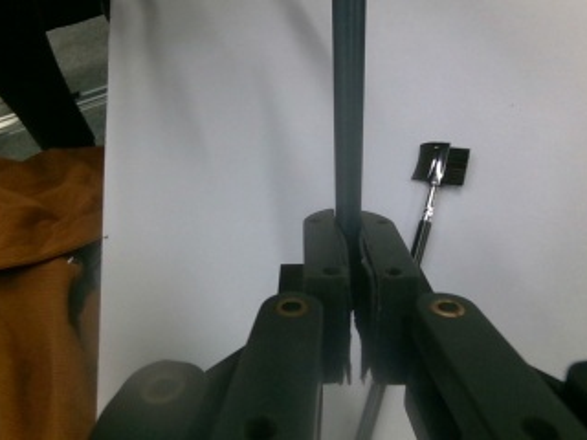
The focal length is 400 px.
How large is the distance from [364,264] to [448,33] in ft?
0.74

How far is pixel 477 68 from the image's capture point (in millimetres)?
230

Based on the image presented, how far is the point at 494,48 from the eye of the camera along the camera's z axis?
236 mm

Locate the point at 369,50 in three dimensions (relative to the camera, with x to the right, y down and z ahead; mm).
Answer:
(49, -110, 254)

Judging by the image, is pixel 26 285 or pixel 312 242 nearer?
pixel 312 242

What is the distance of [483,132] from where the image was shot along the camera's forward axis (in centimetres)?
20.8

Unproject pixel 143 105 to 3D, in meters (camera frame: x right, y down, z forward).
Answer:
(-0.098, -0.075, 0.265)

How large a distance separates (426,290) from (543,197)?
0.14 metres

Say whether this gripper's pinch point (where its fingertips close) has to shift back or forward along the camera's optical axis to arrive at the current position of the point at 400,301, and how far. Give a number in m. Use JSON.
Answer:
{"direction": "back", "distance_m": 0.036}

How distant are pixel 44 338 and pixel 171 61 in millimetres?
196

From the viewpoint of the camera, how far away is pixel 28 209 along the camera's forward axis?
280 mm

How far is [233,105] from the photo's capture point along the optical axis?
0.25 m

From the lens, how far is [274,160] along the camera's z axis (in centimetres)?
22.4

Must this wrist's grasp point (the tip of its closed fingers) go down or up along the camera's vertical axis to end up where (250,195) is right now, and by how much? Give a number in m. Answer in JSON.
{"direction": "up", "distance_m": 0.021}

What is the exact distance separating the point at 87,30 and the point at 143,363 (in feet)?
5.64

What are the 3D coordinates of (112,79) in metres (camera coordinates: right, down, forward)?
(-0.126, -0.098, 0.282)

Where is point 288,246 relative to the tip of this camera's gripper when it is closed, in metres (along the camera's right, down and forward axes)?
(-0.015, 0.005, 0.083)

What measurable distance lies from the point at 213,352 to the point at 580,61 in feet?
0.83

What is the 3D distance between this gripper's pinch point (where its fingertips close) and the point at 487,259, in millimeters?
96

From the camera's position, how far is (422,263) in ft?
0.59

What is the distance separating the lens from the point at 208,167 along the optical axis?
0.753 ft

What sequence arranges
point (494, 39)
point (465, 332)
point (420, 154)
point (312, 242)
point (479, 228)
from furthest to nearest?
point (494, 39), point (420, 154), point (479, 228), point (312, 242), point (465, 332)

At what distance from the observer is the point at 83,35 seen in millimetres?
1517

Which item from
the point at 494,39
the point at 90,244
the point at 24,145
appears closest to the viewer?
the point at 494,39

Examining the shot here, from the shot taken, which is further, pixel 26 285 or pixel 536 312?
pixel 26 285

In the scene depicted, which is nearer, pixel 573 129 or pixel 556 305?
pixel 556 305

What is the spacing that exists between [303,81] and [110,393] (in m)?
0.20
